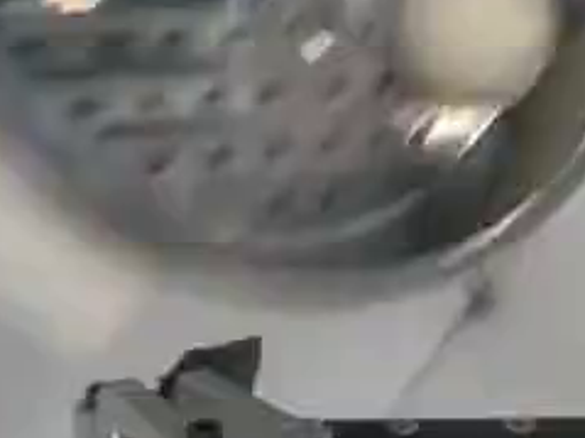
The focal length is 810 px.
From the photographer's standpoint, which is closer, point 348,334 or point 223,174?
point 223,174

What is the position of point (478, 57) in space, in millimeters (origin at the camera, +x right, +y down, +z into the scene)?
(79, -68, 334)

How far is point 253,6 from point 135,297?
0.20 meters

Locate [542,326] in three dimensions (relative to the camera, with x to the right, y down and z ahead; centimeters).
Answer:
(17.6, 7.6, 55.7)

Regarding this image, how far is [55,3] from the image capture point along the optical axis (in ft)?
0.98

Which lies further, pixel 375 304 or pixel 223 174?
pixel 375 304

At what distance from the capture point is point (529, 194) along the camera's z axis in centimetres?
30.0

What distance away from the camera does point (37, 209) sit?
44.1 centimetres

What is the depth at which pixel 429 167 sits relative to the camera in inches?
13.60

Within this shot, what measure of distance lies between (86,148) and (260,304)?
0.21 m

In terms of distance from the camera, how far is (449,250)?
0.979ft

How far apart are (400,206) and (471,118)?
5.2 centimetres

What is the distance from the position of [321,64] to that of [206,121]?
5.5 cm

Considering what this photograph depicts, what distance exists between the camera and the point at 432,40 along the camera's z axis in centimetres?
34.5

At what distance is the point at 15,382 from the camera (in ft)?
1.48

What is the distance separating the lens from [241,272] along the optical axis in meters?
0.31

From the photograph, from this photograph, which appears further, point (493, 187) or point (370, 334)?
point (370, 334)
